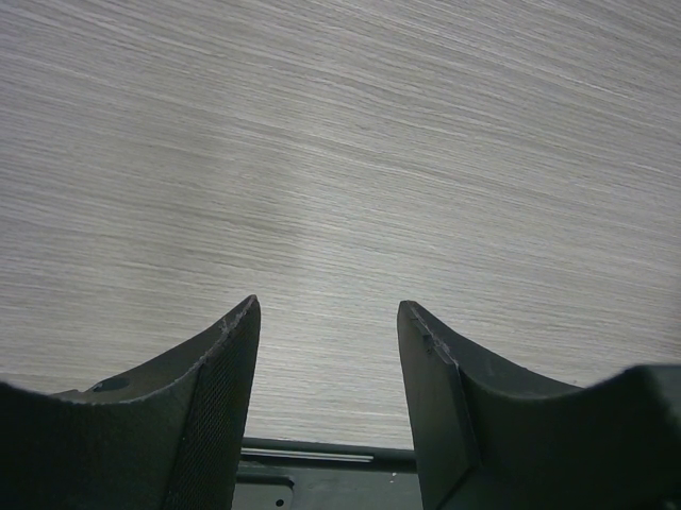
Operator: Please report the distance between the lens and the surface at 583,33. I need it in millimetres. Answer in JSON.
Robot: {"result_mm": 334}
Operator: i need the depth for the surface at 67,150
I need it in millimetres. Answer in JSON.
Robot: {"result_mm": 263}
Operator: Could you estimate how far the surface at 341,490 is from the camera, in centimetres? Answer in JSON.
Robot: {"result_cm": 34.1}
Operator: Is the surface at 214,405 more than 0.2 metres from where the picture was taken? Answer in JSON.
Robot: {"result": false}
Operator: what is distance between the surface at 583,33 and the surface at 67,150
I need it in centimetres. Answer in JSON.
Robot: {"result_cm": 39.3}
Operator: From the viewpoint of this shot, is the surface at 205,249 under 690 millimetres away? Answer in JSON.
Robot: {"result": true}
